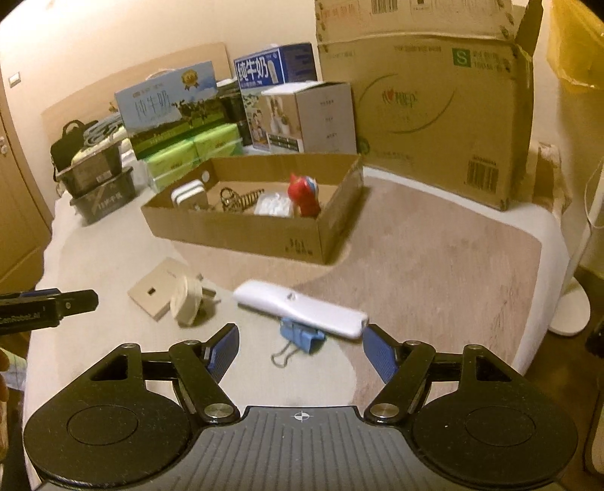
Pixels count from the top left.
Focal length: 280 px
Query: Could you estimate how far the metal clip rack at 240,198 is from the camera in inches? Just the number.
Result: 18.4
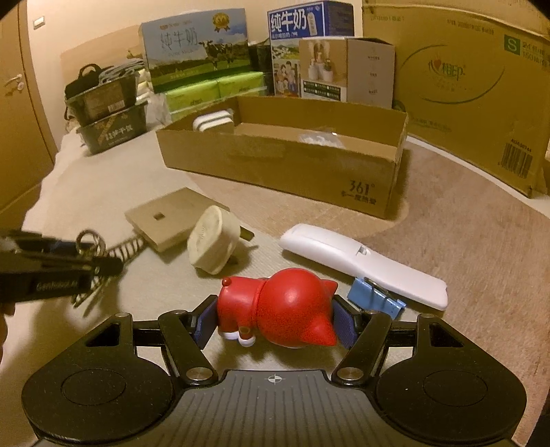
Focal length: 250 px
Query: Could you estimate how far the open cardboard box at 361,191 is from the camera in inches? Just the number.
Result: 9.4
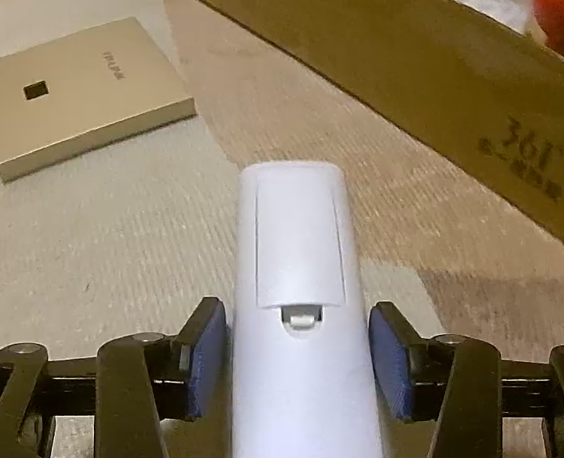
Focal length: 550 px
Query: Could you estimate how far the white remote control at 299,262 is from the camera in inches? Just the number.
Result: 5.7
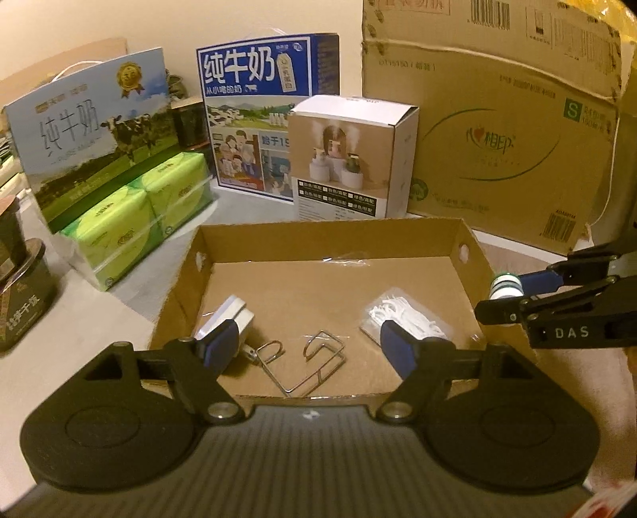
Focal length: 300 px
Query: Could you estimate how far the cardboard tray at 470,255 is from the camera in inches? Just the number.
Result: 12.6
